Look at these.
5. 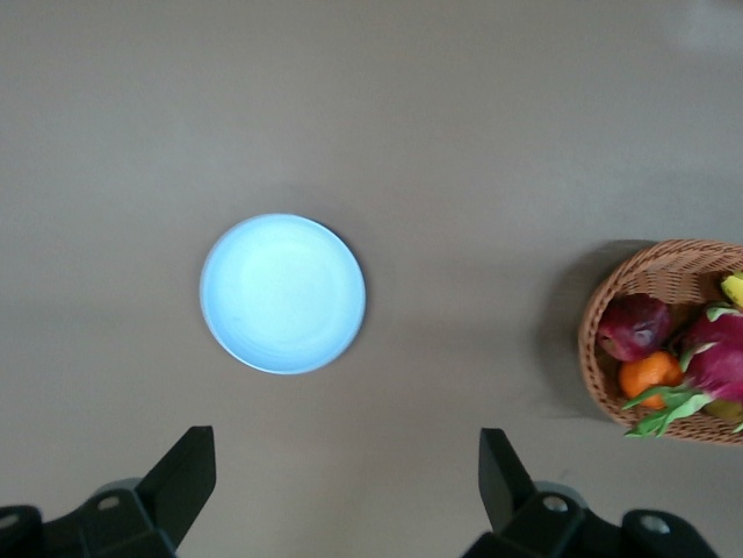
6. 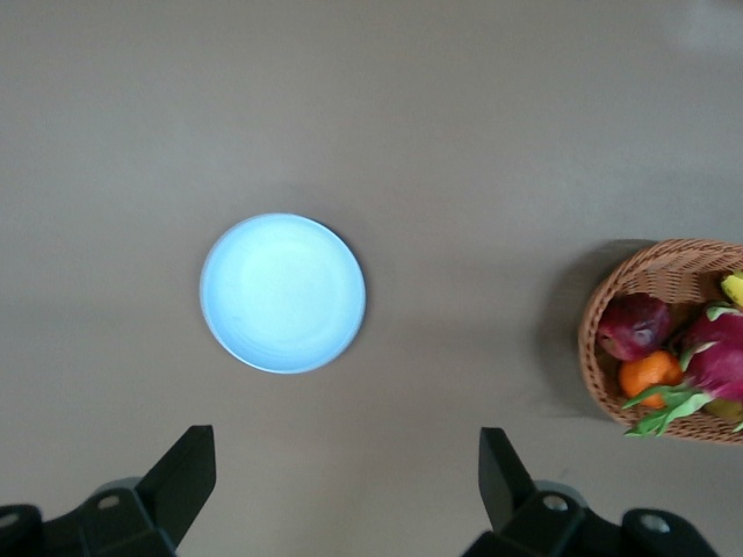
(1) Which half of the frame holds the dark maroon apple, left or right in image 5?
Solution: right
